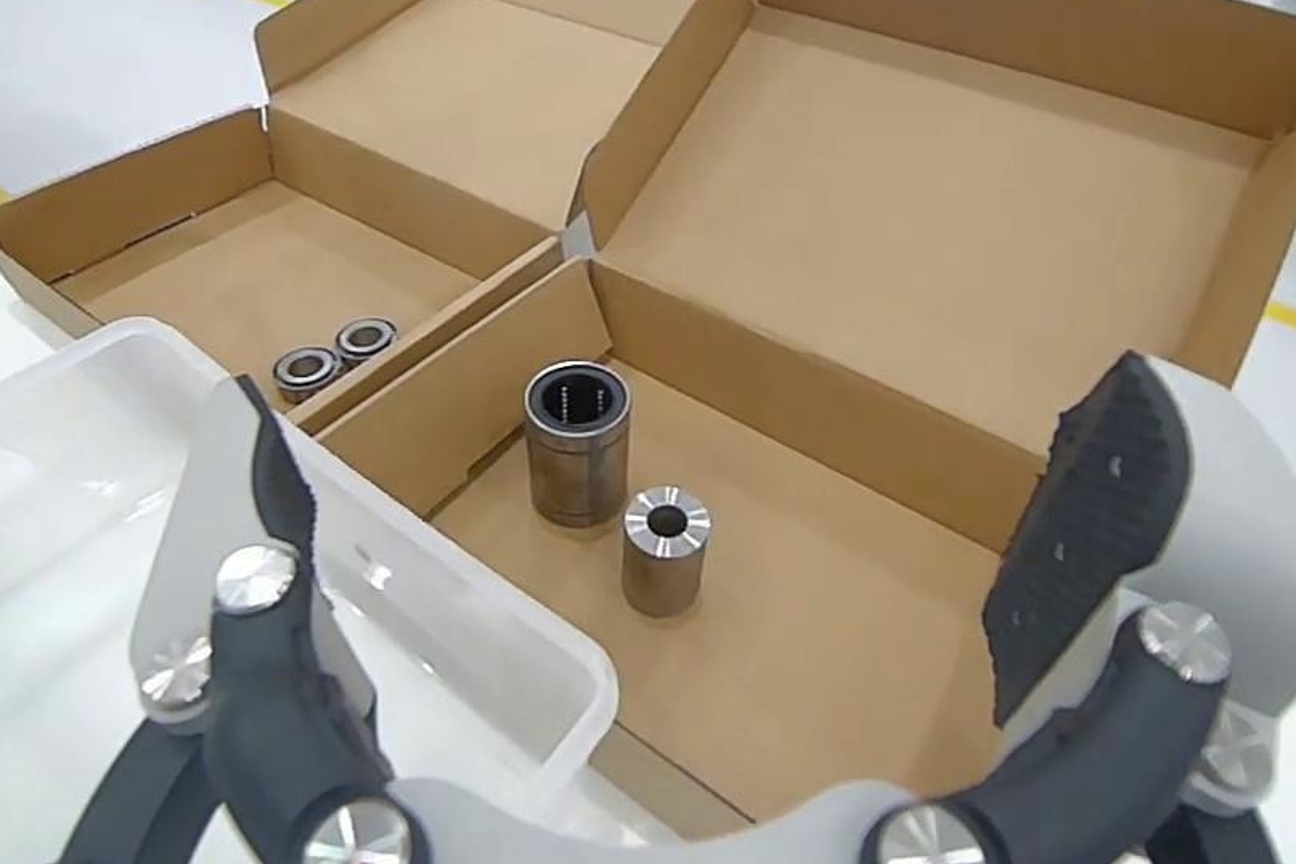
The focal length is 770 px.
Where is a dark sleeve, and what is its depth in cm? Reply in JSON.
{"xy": [582, 448], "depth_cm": 35.6}
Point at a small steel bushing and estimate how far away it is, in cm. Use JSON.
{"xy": [667, 550], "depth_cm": 32.8}
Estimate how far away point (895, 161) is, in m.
0.425
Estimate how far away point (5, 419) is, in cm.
32.2
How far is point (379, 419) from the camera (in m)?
0.363
